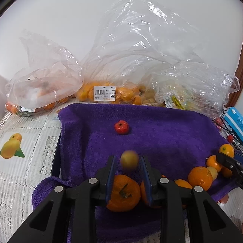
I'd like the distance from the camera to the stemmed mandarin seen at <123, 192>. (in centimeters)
approx. 9 cm
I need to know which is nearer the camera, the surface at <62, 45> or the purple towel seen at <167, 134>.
the purple towel seen at <167, 134>
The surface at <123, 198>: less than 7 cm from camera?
no
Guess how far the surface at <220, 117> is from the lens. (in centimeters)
approx. 28 cm
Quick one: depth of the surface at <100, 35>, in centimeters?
approx. 16 cm
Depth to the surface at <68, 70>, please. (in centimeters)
approx. 16 cm
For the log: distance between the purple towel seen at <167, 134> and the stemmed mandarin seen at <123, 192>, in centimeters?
approx. 16 cm
